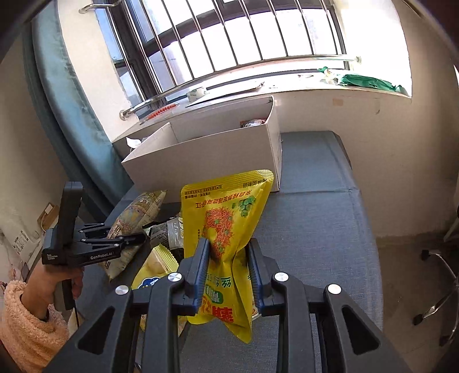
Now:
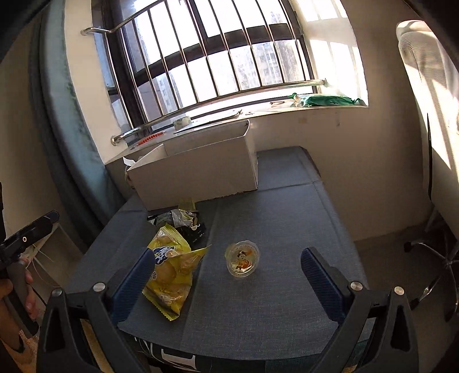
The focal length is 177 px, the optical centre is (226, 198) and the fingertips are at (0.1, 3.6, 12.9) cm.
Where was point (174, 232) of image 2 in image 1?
[168, 257]
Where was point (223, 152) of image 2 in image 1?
[237, 144]
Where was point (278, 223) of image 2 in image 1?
[302, 243]
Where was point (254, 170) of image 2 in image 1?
[276, 166]
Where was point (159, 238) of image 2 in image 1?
[150, 264]
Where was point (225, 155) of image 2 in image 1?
[240, 149]
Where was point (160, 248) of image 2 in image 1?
[150, 279]
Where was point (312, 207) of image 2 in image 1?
[344, 225]
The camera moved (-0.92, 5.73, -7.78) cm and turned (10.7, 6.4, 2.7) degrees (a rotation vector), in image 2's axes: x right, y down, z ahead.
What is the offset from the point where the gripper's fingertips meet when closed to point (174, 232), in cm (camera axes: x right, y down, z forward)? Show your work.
Match in image 1: (168, 257)
Lens distortion: small
Without the rotation = (168, 257) rotated by (-10.7, -6.4, -2.7) degrees = (143, 304)
Shift in y = 304 - 232 = 72 px
Pixels from centre = 304 - 198 = 106 px
Depth = (focal length * move down - pixels from centre * move ahead) / shift = (177 * 5.73 - 106 * (-7.78)) / 72 = (1014.21 - (-824.68)) / 72 = 1838.89 / 72 = 25.5 cm
Right of the camera ≈ -7.8 cm
Down from the camera ≈ 5.1 cm
Offset = (right, down, depth) - fingertips = (-7.8, 5.1, 25.5) - (0.1, 3.6, 12.9) = (-7.9, 1.5, 12.6) cm
Would closing now pinch that exact spot? no
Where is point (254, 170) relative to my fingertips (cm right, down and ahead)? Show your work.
Match in image 1: (276, 166)
Lens distortion: small
Without the rotation = (276, 166) rotated by (-10.7, -6.4, -2.7) degrees = (254, 198)
Shift in y = 198 - 170 = 28 px
Pixels from centre = 198 - 198 = 0 px
Depth = (focal length * move down - pixels from centre * move ahead) / shift = (177 * 5.73 - 0 * (-7.78)) / 28 = (1014.21 - 0) / 28 = 1014.21 / 28 = 36.2 cm
Right of the camera = (x - centre x) * depth / focal length = (254 - 226) * 36.2 / 177 = 5.7 cm
Down from the camera = (y - centre y) * depth / focal length = (170 - 198) * 36.2 / 177 = -5.7 cm
Offset = (right, down, depth) - fingertips = (5.7, -5.7, 36.2) - (0.1, 3.6, 12.9) = (5.6, -9.3, 23.3) cm
Would closing now pinch that exact spot? no
